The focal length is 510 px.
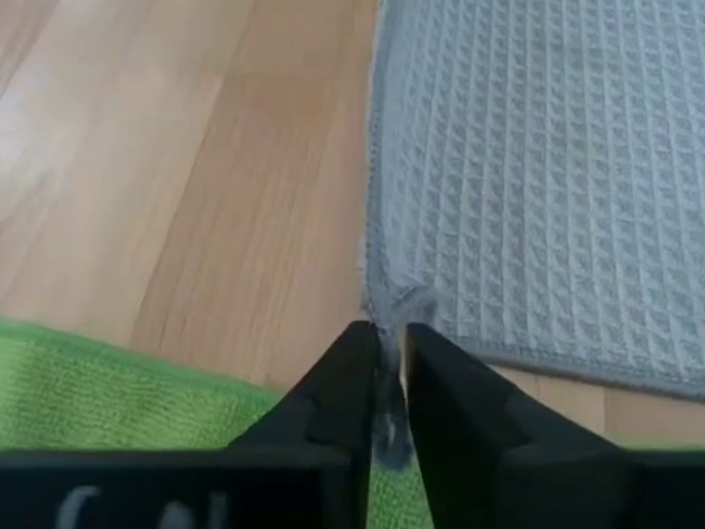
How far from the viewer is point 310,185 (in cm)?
17.6

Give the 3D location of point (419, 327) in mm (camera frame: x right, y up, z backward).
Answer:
(13, -13, -102)

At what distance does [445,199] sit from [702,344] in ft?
0.27

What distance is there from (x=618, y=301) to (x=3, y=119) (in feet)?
0.79

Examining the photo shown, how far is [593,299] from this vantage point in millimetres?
149

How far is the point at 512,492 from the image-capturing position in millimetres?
61

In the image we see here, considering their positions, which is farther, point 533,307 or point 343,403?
point 533,307

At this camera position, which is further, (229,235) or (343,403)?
(229,235)

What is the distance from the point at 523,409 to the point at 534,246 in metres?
0.10

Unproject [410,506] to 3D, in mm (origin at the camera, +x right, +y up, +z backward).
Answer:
(14, -60, -125)

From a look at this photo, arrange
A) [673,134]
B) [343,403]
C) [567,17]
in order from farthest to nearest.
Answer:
[567,17], [673,134], [343,403]

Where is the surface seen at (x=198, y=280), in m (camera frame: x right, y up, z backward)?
(-0.051, -0.005, -0.165)

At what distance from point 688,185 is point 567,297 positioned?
0.188ft

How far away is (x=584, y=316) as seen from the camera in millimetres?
147

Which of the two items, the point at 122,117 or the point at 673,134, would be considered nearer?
the point at 673,134

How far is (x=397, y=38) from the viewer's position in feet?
0.66

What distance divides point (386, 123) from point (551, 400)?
106 mm

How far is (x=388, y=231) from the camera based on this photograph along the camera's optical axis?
0.529ft

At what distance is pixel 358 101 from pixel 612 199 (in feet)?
0.31

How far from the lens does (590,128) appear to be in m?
0.17

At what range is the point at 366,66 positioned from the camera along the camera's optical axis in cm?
19.8

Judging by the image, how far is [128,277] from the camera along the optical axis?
16.9 centimetres

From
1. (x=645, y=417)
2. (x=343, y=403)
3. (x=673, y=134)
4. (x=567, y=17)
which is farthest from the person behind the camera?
(x=567, y=17)
